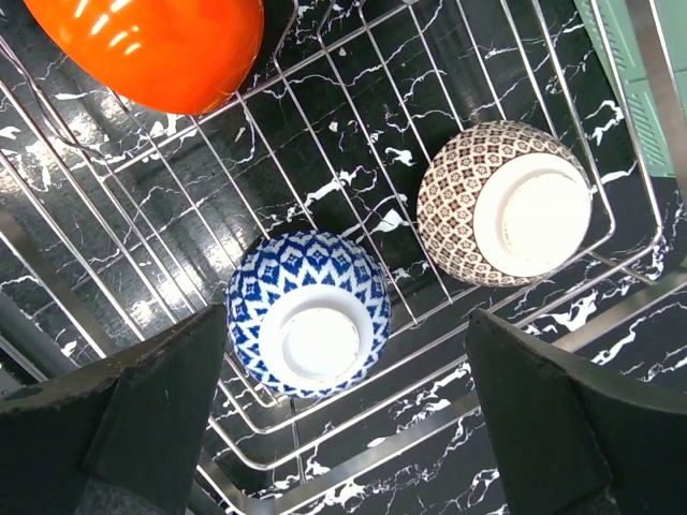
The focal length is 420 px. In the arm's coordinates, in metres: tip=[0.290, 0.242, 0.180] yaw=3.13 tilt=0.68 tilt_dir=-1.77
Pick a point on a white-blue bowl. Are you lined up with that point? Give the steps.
White-blue bowl: at (308, 305)
Where the gripper would land if it went straight down: (320, 260)
Error right in the picture ≈ -0.008 m
Error up in the picture ≈ -0.023 m
Picture right, in the arm's axes = (cos(yaw), sin(yaw)) = (cos(3.13), sin(3.13)) = (-1.000, 0.012)
Picture up, in the arm's axes = (-sin(yaw), cos(yaw)) = (-0.012, -1.000)
Move = error right × picture right + error up × picture up = -0.008 × (-1.000, 0.012) + (-0.023) × (-0.012, -1.000) = (0.008, 0.023) m
Target = tip + move = (0.290, 0.242) + (0.008, 0.023) = (0.298, 0.265) m
Length of the move = √(0.008² + 0.023²) = 0.024 m
Lined up (within 0.02 m)? 0.024 ≥ 0.02, so no
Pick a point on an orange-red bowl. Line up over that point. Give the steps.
Orange-red bowl: at (175, 56)
Where the gripper would land if it went straight down: (320, 260)
Error right in the picture ≈ -0.062 m
Error up in the picture ≈ 0.099 m
Picture right, in the arm's axes = (cos(yaw), sin(yaw)) = (cos(3.13), sin(3.13)) = (-1.000, 0.012)
Picture up, in the arm's axes = (-sin(yaw), cos(yaw)) = (-0.012, -1.000)
Move = error right × picture right + error up × picture up = -0.062 × (-1.000, 0.012) + 0.099 × (-0.012, -1.000) = (0.061, -0.100) m
Target = tip + move = (0.290, 0.242) + (0.061, -0.100) = (0.351, 0.142) m
Length of the move = √(0.061² + (-0.100)²) = 0.117 m
Lined up before moving (within 0.02 m)? 0.117 ≥ 0.02, so no
